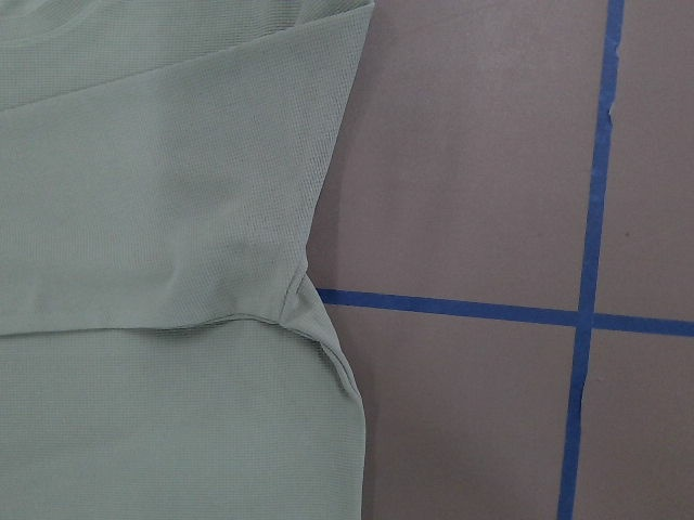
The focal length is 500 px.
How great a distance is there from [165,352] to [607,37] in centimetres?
35.4

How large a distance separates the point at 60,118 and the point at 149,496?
0.262 metres

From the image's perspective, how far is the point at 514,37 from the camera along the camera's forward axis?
32.5cm

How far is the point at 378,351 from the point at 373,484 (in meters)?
0.089

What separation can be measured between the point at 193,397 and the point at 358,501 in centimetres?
12.8

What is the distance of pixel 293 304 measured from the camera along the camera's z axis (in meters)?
0.319

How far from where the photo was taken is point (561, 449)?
1.064 feet

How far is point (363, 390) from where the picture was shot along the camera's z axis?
33.2 centimetres

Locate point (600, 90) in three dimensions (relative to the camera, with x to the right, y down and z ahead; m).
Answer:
(0.162, -0.108, 0.322)

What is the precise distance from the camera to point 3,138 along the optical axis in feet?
1.119

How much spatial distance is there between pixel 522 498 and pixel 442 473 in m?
0.053

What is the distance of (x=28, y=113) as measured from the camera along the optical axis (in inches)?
13.40

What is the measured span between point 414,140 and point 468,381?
0.162 metres

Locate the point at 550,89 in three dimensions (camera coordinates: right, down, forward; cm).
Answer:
(13.1, -10.9, 32.4)

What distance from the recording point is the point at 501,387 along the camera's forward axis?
326mm

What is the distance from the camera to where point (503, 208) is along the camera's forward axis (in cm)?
32.6

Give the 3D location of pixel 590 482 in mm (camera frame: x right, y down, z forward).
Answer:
(157, 145, 323)

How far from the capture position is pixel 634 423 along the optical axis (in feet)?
1.055
